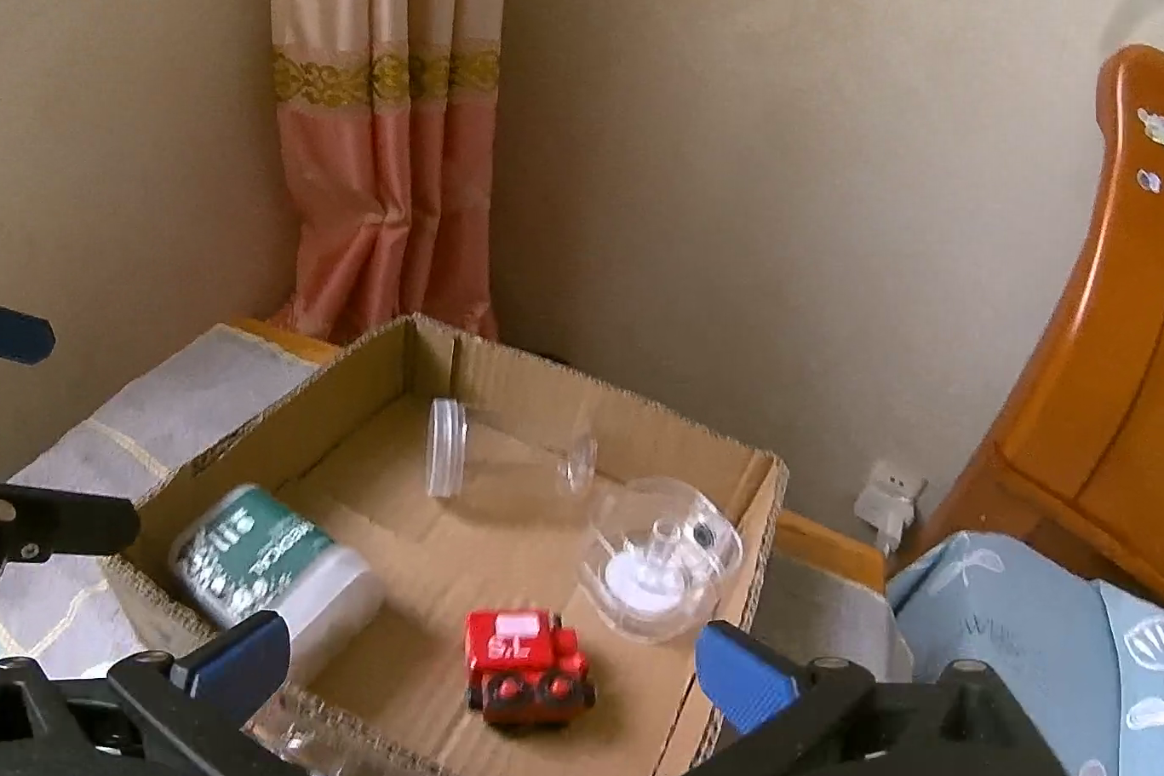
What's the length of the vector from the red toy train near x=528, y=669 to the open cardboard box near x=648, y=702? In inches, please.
2.7 inches.
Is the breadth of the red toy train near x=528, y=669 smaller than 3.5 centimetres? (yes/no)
No.
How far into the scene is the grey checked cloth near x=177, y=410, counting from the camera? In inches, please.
16.4 inches.
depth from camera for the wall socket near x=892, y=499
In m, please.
0.806 metres.
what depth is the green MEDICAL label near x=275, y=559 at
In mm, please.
266 millimetres.
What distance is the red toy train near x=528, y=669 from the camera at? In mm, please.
259 millimetres.
